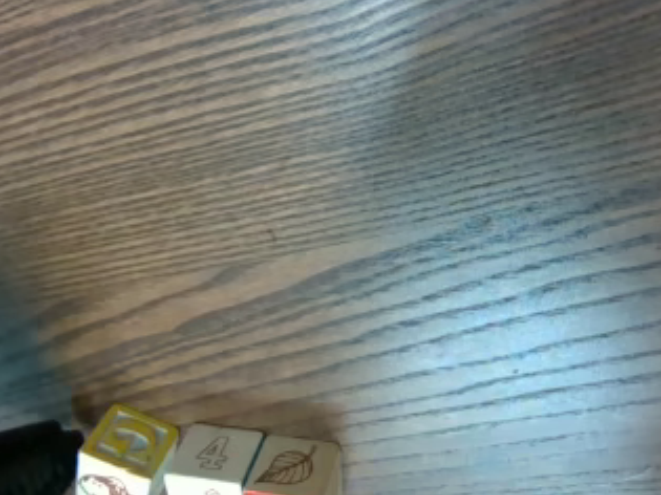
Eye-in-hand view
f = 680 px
**Question:** What's the distance from my viewpoint to pixel (175, 143)?
[1] 0.213 m
[2] 0.373 m
[3] 0.122 m
[4] 0.069 m
**Answer:** 1

**Question:** Can you tell if pixel (221, 286) is closer to the camera than pixel (290, 1)?
[1] Yes
[2] No
**Answer:** 2

**Question:** Which is closer to where the photo was taken from, pixel (141, 372) or pixel (391, 252)?
[1] pixel (141, 372)
[2] pixel (391, 252)
**Answer:** 2

**Question:** Camera-to-pixel (349, 493) range?
[1] 0.266 m
[2] 0.045 m
[3] 0.148 m
[4] 0.082 m
**Answer:** 1

